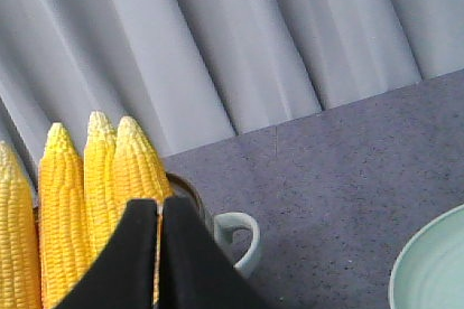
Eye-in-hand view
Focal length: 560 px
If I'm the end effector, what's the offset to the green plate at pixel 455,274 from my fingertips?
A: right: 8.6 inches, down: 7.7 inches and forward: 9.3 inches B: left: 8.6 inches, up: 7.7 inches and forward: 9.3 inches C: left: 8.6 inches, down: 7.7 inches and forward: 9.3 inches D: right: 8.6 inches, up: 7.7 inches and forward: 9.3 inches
A
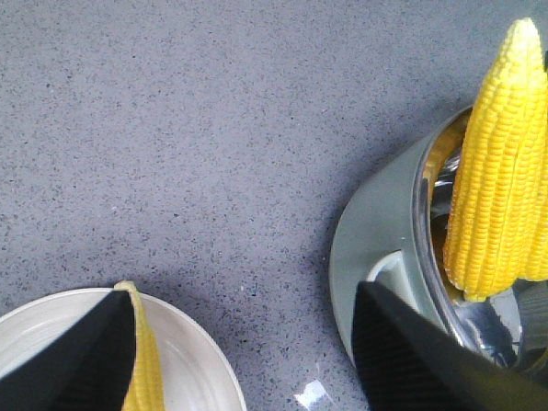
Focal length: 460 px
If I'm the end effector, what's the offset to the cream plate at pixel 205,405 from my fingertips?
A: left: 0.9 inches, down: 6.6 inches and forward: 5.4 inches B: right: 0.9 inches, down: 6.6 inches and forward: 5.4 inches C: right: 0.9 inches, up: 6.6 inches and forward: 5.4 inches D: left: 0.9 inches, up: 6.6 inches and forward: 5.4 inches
A
